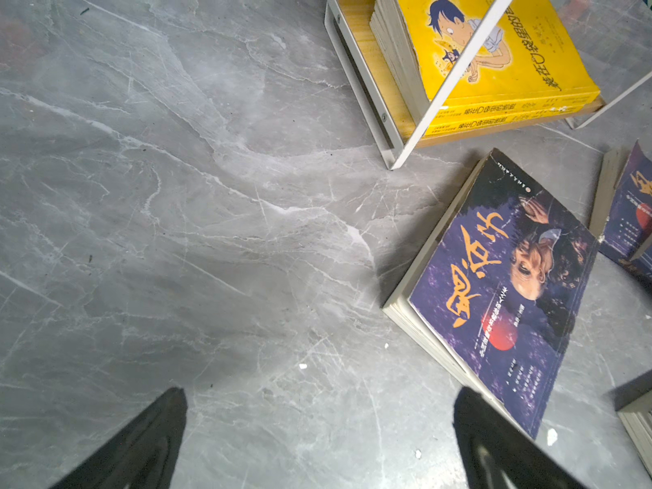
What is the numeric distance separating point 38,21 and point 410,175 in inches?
15.59

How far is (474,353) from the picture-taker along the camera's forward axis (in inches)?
8.13

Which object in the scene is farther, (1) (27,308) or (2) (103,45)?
(2) (103,45)

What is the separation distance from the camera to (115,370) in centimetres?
18.4

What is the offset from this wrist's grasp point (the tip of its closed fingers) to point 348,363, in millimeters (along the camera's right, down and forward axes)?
(19, 36, 121)

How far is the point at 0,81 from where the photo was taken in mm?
238

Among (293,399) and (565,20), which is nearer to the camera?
(293,399)

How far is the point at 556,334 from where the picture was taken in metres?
0.242

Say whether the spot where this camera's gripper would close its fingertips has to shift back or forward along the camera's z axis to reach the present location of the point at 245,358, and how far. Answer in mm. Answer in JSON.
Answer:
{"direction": "forward", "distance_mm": 108}

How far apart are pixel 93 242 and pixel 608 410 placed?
452 mm

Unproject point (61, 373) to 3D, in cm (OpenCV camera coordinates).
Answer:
(-17.5, 8.0, 17.7)

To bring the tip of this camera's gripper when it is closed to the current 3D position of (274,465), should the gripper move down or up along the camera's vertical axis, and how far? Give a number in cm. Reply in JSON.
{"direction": "down", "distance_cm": 8.9}

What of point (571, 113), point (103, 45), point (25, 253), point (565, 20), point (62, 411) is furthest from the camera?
point (565, 20)

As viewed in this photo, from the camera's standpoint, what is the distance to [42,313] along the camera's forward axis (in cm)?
18.6

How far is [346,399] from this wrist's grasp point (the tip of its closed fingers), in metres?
0.128

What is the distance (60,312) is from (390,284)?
250mm

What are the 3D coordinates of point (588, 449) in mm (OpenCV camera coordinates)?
(218, 159, 229)

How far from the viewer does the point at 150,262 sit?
21.1 centimetres

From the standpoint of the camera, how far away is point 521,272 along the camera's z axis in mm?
254

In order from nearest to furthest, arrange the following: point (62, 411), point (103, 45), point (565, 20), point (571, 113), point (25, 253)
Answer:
point (62, 411), point (25, 253), point (103, 45), point (571, 113), point (565, 20)

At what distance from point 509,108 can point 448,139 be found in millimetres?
61

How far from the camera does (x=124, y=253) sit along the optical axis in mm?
210

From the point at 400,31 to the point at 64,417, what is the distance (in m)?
0.381

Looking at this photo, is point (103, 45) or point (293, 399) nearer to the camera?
point (293, 399)

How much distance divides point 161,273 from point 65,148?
0.136m

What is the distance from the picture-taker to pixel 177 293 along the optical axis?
0.208 m

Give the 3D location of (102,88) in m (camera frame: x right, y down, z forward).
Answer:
(-0.209, -0.137, 0.255)
